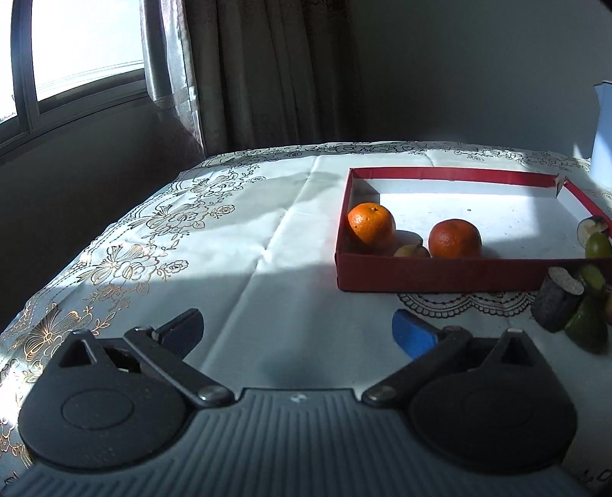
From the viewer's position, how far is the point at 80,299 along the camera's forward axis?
0.739 feet

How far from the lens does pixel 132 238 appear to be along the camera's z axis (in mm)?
325

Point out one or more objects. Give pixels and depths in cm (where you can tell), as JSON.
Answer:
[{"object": "small yellow-green fruit", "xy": [412, 251], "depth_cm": 19.7}, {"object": "window", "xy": [75, 48]}, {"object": "shallow red box", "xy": [441, 273], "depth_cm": 18.3}]

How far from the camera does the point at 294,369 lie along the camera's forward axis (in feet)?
0.52

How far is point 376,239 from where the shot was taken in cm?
22.7

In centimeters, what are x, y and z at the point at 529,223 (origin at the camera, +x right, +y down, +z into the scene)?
(25.5, -2.6, 25.1)

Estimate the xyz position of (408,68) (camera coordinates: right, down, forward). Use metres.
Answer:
(0.444, -0.766, 0.996)

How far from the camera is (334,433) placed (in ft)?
0.16

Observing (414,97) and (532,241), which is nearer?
(532,241)

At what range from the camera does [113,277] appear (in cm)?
25.5

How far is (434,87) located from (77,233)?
1368 mm

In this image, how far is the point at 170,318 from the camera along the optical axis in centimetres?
20.2

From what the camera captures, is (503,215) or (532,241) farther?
(503,215)

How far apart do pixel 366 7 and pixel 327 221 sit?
1230mm

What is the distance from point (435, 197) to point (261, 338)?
26.0 centimetres

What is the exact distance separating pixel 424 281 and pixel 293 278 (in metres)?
0.10

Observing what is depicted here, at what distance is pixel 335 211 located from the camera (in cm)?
31.9

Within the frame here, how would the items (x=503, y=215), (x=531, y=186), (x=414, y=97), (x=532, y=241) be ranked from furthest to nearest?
(x=414, y=97), (x=531, y=186), (x=503, y=215), (x=532, y=241)
